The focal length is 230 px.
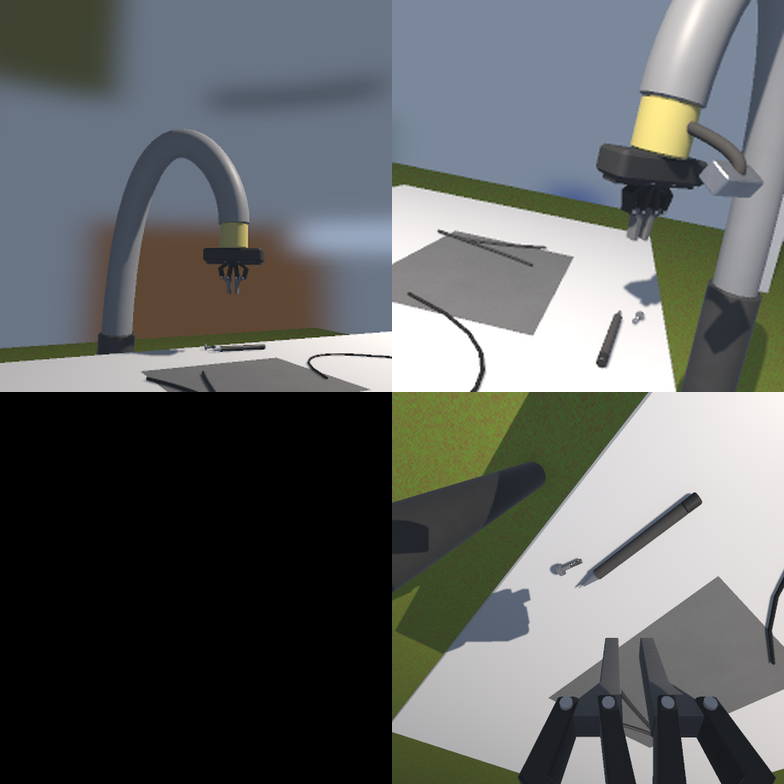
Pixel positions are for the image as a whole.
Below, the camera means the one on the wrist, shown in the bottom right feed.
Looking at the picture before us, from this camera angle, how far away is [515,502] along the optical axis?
2.039 feet

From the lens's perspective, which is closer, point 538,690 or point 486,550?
point 538,690

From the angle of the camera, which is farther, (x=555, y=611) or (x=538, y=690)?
(x=538, y=690)

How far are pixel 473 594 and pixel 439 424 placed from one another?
0.70 m

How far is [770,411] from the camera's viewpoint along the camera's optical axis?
0.509 ft

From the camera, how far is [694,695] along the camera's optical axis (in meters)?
0.34

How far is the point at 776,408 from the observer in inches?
6.06

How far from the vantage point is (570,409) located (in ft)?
2.50

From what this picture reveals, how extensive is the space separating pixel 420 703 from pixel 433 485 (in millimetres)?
850

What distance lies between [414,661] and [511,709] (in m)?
1.50

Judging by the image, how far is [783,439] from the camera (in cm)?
16.3

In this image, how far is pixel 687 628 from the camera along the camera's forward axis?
0.27 meters

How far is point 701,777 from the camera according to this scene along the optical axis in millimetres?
505

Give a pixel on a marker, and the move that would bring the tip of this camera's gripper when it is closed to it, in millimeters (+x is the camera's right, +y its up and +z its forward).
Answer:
(645, 538), offset (30, 75, 85)

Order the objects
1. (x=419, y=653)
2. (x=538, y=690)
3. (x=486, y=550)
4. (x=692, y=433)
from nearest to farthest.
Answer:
1. (x=692, y=433)
2. (x=538, y=690)
3. (x=486, y=550)
4. (x=419, y=653)

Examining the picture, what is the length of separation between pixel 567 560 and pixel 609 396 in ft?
2.53

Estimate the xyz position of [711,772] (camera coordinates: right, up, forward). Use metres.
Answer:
(0.273, -0.407, 0.488)

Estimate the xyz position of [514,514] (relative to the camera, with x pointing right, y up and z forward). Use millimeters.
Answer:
(-292, 300, 966)

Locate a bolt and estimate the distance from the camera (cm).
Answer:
[567, 567], 22.8 cm
